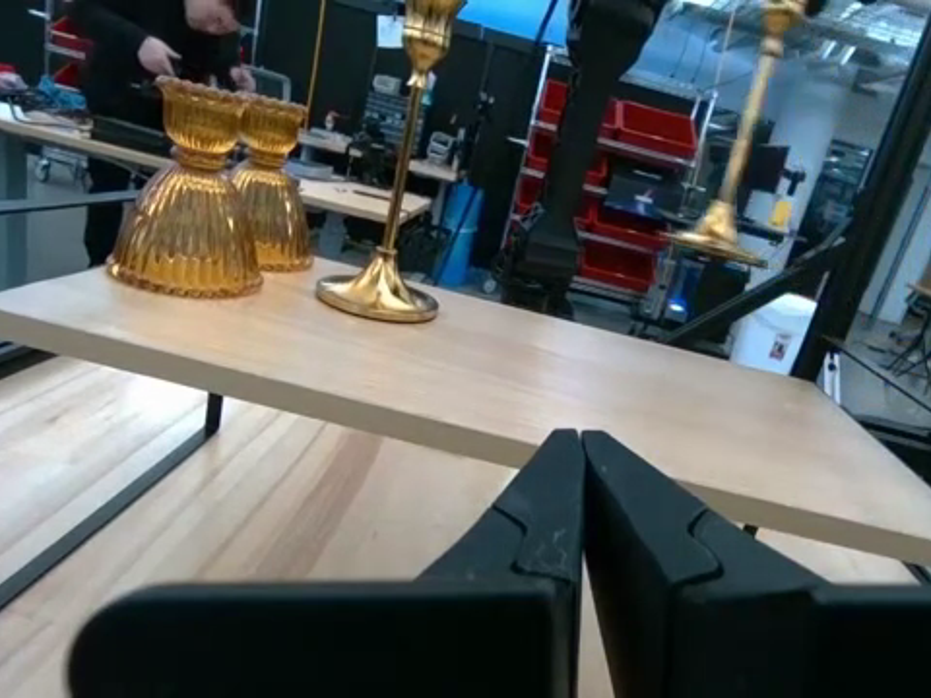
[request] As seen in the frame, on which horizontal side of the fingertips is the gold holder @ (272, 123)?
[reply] Left.
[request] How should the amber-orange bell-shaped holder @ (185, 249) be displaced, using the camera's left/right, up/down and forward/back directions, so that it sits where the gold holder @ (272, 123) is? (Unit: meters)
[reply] Right by 0.02 m; up by 0.08 m; forward by 0.06 m.
